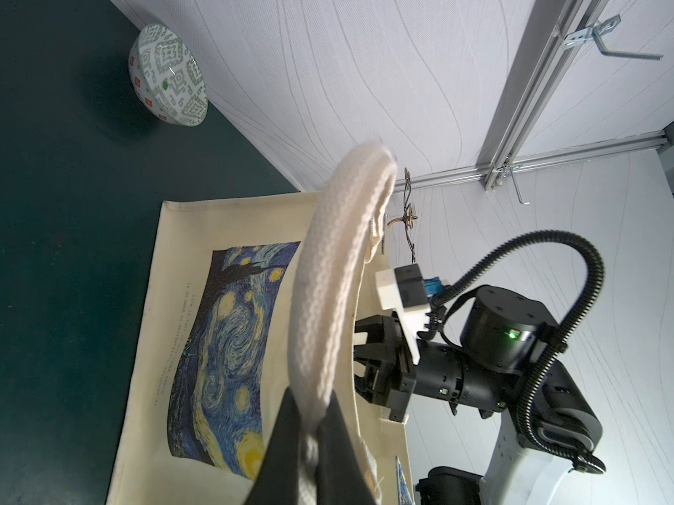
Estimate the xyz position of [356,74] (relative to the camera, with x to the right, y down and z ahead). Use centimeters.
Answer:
(3.2, -30.7, 52.5)

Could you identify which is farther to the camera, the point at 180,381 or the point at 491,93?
the point at 491,93

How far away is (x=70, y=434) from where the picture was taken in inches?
9.75

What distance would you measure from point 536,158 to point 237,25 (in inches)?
32.89

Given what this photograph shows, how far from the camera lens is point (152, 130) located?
37.2cm

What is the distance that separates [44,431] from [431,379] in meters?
0.37

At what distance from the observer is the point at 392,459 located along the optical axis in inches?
12.42

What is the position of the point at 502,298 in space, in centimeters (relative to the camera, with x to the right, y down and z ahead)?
(17.0, 4.4, 31.6)

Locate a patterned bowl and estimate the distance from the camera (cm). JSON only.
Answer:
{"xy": [169, 73], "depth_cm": 37.9}

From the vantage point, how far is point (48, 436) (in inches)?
9.08

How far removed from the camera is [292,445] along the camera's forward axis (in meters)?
0.07

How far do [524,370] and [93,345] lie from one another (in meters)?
0.44

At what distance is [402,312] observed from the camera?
260 mm

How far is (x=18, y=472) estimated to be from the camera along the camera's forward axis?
0.688ft

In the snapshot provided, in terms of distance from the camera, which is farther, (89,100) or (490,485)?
(490,485)

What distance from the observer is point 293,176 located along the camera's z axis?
2.892 ft

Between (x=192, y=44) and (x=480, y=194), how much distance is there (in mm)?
834

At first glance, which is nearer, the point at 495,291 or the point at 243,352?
the point at 243,352
